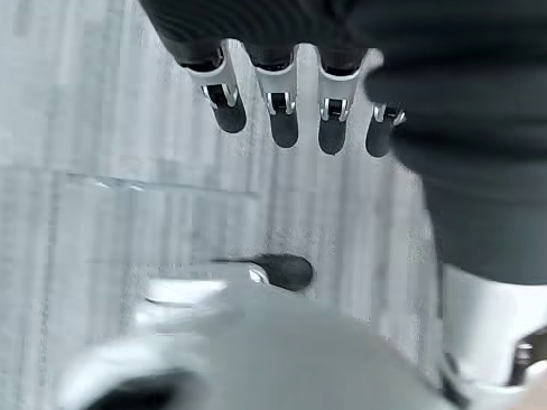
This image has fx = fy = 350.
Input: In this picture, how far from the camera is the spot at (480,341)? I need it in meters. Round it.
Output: 0.06 meters.
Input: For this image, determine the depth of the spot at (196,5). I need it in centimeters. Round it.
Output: 8 centimeters.
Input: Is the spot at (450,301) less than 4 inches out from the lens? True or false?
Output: True.
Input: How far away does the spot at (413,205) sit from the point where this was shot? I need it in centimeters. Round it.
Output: 62 centimeters.
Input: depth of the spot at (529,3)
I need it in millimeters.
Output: 38 millimeters.
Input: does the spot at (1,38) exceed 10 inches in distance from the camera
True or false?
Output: True.
